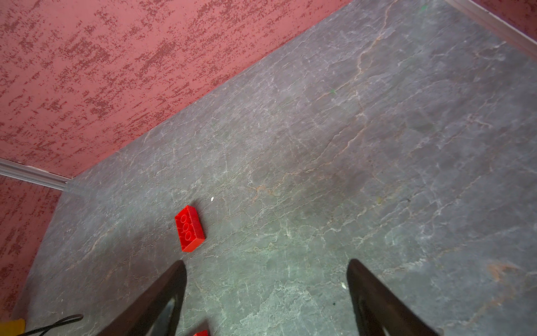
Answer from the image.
Work out how far the gripper fingertips are from the red lego brick seen at (187,221).
A. 26.2 cm
B. 10.6 cm
C. 16.6 cm
D. 41.3 cm
A. 26.2 cm
